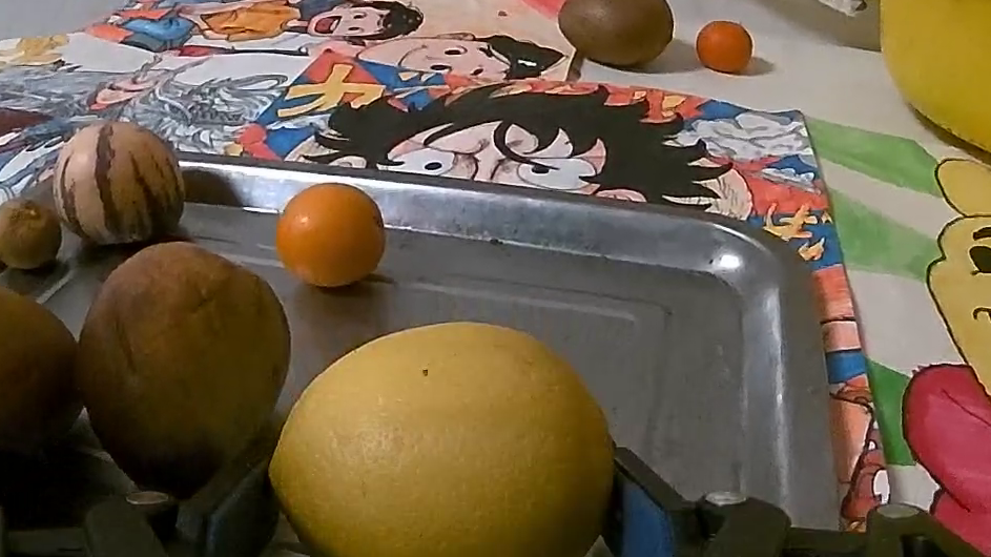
As far as I can tell, the tiny orange at <331, 235> is 0.243 m from the camera.
The real-world width of the tiny orange at <331, 235> is close to 0.035 m.
In terms of distance to the camera, between the yellow lemon at <441, 468> and the brown kiwi-like fruit at <617, 22> the larger belongs to the brown kiwi-like fruit.
